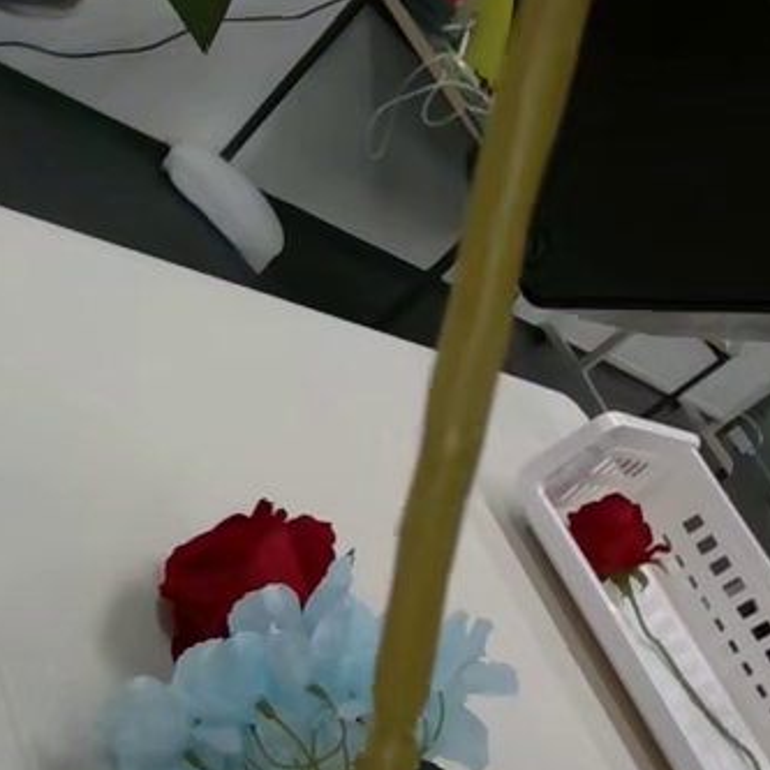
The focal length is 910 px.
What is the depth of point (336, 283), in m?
2.814
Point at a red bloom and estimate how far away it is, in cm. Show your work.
Pixel: (202, 583)
Opposite edges: (167, 600), (331, 530)
Size in pixels = √((331 - 167)² + (600 - 530)²) = 178 px
Actual size ≈ 8.3 cm
Distance = focal length · actual size / size in pixels = 910 · 8.3 / 178 = 42.4 cm
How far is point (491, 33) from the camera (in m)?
2.304
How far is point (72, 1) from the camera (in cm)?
146.0
